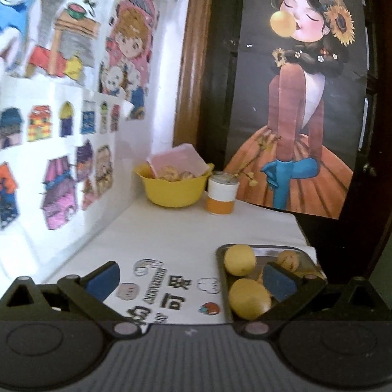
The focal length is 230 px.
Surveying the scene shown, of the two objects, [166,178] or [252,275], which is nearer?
[252,275]

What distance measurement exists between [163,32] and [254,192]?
0.721 m

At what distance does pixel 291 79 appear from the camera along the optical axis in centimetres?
75.8

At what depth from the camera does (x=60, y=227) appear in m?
0.305

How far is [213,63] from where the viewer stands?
0.792 meters

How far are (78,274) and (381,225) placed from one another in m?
1.052

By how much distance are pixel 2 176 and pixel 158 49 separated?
594 millimetres

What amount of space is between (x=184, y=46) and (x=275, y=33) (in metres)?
0.430

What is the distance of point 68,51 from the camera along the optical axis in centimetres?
24.3

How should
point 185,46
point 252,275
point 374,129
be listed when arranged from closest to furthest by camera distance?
point 252,275 → point 185,46 → point 374,129

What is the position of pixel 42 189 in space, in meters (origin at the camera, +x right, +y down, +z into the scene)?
(-0.214, -0.013, 0.261)

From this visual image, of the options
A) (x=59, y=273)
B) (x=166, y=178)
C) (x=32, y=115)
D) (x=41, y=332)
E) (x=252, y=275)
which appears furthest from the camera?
(x=166, y=178)

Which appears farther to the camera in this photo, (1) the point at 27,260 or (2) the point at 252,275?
(2) the point at 252,275

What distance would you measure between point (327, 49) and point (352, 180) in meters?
0.592

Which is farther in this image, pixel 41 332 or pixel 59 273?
pixel 59 273

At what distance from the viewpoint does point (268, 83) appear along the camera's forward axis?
2.569ft

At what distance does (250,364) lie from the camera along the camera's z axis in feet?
0.134

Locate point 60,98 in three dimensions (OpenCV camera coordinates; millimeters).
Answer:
(-191, -142, 254)

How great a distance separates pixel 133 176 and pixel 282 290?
562 millimetres

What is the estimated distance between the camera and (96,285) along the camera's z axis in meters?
0.101

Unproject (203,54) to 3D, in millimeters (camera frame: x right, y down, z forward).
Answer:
(25, -447, 603)

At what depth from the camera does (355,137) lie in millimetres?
777

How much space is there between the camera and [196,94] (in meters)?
0.644
